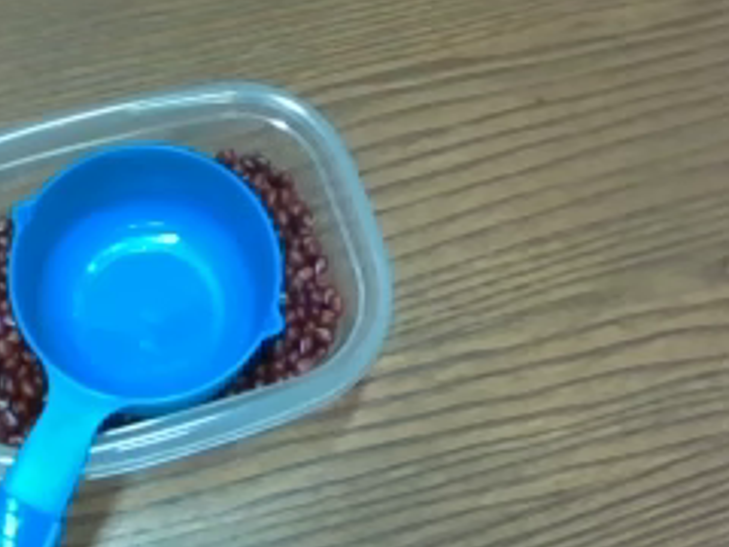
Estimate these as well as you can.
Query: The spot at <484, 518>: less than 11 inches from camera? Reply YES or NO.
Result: NO
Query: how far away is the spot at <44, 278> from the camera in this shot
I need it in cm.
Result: It's roughly 32.2 centimetres from the lens.
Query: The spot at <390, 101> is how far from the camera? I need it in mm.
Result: 432 millimetres.
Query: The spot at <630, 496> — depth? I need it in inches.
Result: Looks like 15.7 inches.
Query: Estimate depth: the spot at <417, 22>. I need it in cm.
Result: 44.9 centimetres from the camera.
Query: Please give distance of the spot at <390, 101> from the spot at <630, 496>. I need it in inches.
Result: 7.4 inches
